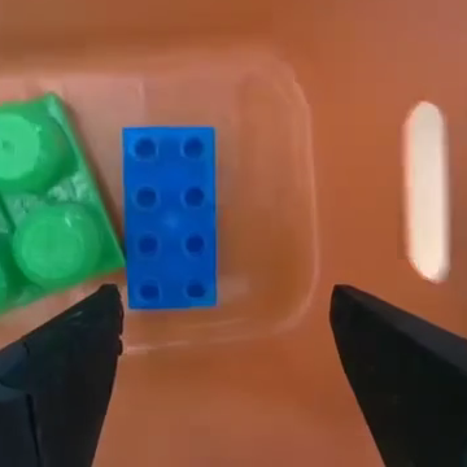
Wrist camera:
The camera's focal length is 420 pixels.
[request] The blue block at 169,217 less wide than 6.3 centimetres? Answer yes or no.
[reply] yes
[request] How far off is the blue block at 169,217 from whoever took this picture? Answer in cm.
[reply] Close to 12.9 centimetres.
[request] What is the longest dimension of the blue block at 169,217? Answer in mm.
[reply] Roughly 55 millimetres.
